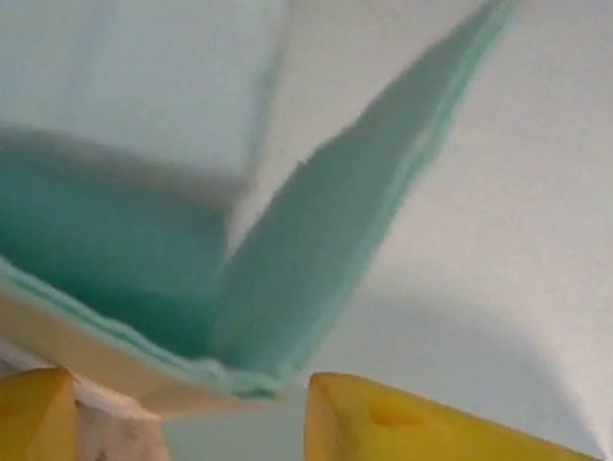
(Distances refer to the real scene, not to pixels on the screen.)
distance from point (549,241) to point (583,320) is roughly 2 centimetres
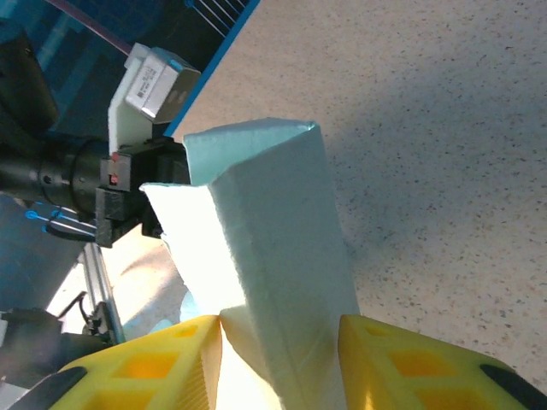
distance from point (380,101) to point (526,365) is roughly 26 centimetres
